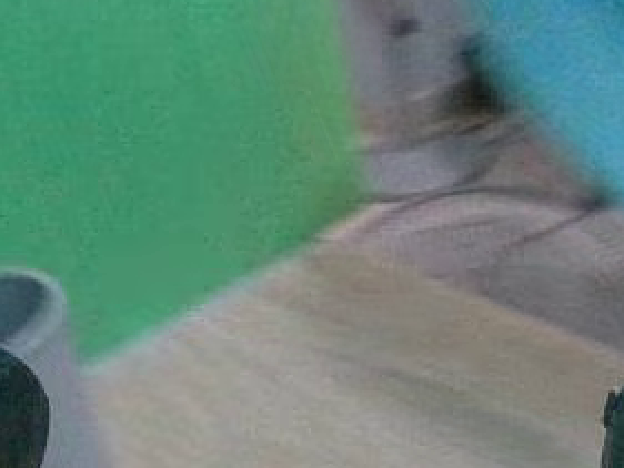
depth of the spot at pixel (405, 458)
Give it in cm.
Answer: 32.3
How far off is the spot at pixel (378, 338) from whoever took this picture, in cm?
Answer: 39.6
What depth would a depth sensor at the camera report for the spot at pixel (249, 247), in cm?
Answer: 46.8
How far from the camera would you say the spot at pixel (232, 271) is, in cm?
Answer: 46.5
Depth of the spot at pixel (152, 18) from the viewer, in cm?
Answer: 40.8
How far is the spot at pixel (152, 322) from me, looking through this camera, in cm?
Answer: 44.4
